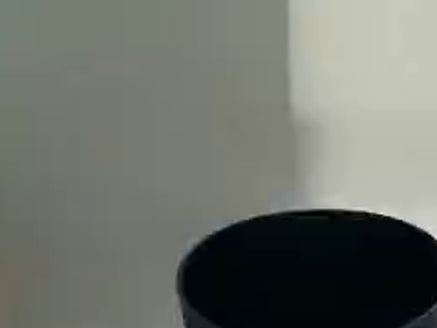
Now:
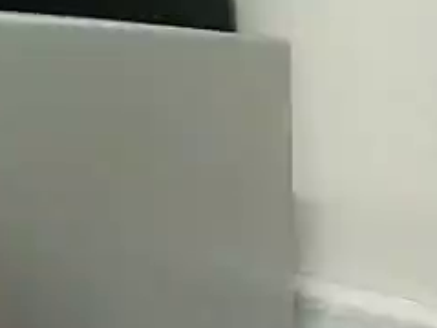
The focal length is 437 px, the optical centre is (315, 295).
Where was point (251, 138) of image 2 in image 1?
[243, 6]
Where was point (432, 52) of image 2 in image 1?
out of view
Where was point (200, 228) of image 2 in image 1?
[184, 98]
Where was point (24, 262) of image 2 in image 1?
out of view
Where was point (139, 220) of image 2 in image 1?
[110, 63]
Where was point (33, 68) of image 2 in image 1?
out of view
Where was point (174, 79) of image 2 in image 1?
out of view
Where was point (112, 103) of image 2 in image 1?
out of view
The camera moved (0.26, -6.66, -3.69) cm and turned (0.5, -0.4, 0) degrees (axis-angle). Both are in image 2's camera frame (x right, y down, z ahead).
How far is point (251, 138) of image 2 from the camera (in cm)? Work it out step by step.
Match in image 1: (243, 6)
Lens distortion: small
With the camera's turn undone = (243, 6) rotated by (-0.5, 0.4, 0) degrees = (247, 12)
Disparity in y = 12 - 138 = -126 px
Pixels from centre = 12 - 295 = -283 px
Depth = (focal length × move down - pixels from centre × move ahead) / disparity = (437 × (-6.66) - (-283) × (-3.69)) / (-126) = (-2910.42 - 1044.27) / (-126) = -3954.69 / (-126) = 31.4 cm
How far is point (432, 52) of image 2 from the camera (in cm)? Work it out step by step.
Match in image 1: out of view, so can't triangulate
Estimated depth ≈ 34.6 cm
